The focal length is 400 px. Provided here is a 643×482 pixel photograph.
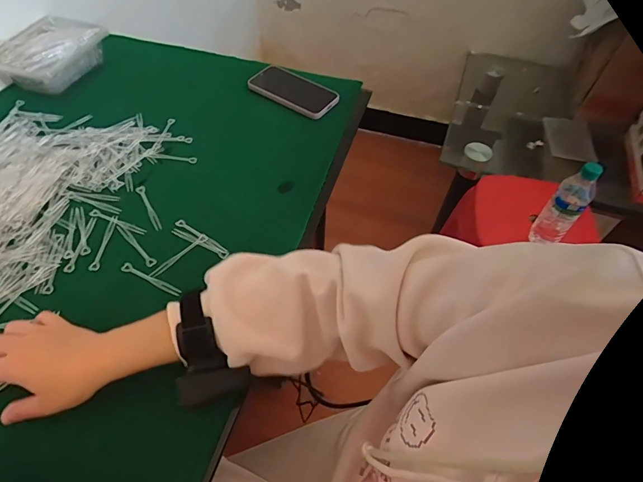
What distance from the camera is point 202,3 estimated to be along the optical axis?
4.232 ft

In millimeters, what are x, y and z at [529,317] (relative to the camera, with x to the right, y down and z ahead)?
(127, 47, 245)

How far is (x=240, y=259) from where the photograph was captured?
411 mm

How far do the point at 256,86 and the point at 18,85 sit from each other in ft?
1.329

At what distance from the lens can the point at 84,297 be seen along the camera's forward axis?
473mm

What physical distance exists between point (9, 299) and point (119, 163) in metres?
0.235

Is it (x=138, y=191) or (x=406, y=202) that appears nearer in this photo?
(x=138, y=191)

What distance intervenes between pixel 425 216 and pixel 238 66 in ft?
3.206

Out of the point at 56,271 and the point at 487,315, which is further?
the point at 56,271

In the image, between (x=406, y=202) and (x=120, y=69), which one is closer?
(x=120, y=69)

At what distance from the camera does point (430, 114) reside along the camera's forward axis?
1.797 m

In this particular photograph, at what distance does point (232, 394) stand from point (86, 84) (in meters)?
0.628

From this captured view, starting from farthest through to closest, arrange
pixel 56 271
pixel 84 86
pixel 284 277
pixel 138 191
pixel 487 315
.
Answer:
1. pixel 84 86
2. pixel 138 191
3. pixel 56 271
4. pixel 284 277
5. pixel 487 315

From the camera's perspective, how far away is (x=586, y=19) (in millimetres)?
1130

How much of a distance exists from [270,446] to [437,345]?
0.431m

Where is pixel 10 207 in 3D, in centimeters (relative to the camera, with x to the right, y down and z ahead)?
(-40.8, -4.4, 52.7)

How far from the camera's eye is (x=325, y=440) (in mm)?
630

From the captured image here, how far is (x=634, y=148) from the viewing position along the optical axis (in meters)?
1.046

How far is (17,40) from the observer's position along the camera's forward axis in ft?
2.259

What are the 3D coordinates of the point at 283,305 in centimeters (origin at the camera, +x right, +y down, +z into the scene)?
(-3.6, 6.1, 38.0)

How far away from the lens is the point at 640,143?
1.023 meters

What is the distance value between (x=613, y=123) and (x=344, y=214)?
855mm

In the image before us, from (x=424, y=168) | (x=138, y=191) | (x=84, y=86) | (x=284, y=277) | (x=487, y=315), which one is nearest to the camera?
(x=487, y=315)
